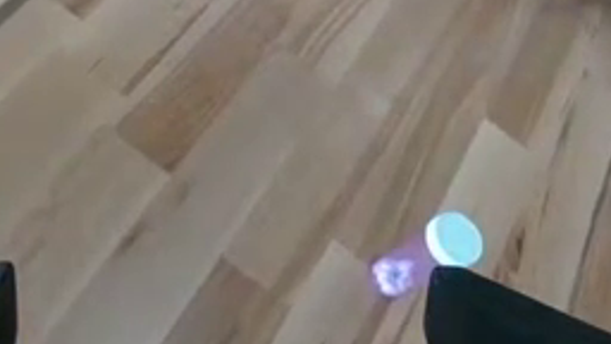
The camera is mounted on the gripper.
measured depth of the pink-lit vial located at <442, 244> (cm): 37.3
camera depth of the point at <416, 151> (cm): 47.4
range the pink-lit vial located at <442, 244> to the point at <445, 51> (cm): 18.9
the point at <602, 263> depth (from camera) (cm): 50.0
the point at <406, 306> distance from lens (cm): 42.3
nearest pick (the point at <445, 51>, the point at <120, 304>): point at <120, 304>
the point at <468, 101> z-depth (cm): 51.2
